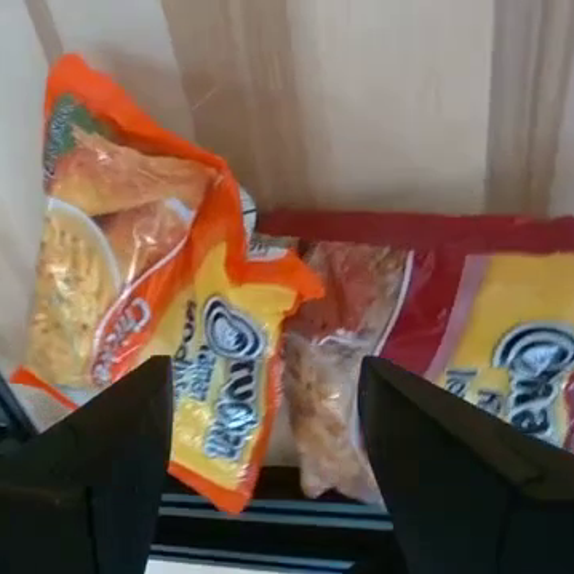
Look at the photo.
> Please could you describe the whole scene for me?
Two shiny, colourful food packets lie next to each other on a pale surface with brownish bands. Two dark gripper fingers reach in from the bottom of the view, and a dark object with lighter lines is visible between them.
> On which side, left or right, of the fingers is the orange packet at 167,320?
Confirmed: left.
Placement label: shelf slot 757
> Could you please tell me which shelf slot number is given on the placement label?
The placement label gives shelf slot 757.
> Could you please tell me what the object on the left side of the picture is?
An orange and yellow food packet
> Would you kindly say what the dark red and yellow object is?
It is a shiny plastic food packet with a food picture and printed lettering on it.
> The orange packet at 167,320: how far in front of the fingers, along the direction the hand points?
I'd say 50 millimeters.
